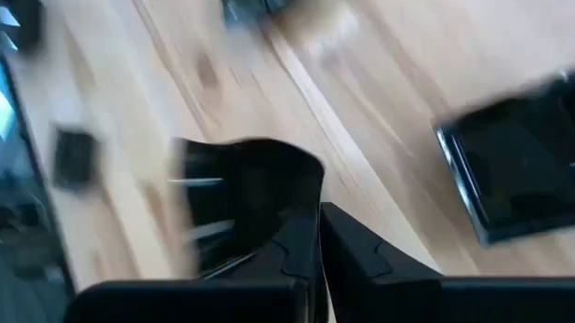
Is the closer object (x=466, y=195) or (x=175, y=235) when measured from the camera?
(x=466, y=195)

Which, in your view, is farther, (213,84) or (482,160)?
(213,84)

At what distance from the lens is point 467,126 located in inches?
5.73

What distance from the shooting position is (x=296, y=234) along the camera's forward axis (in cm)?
7.7

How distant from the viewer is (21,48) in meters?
0.344

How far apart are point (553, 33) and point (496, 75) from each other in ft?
0.093

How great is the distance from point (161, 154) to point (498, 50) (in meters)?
0.246

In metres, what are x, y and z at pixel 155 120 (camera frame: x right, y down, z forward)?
(-0.115, -0.036, 0.264)

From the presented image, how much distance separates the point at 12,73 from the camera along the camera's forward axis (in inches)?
15.54

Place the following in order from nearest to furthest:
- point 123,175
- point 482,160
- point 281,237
point 281,237
point 482,160
point 123,175

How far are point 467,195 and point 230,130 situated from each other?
15.8cm

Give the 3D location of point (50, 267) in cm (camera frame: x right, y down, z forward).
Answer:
(-25.0, 11.2, 31.8)

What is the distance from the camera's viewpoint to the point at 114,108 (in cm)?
29.2

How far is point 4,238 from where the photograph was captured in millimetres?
303

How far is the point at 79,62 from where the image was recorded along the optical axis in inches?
12.77

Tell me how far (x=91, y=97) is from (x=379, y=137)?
0.965 feet

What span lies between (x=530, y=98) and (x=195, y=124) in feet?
0.701

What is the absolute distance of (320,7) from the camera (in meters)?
0.195

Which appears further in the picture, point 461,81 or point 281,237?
point 461,81

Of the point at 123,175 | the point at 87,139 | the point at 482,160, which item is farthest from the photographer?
the point at 87,139

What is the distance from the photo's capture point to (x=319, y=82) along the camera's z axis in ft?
0.634

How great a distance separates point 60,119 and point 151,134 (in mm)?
154

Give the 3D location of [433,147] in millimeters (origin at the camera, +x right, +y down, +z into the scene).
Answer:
(79, -8, 161)
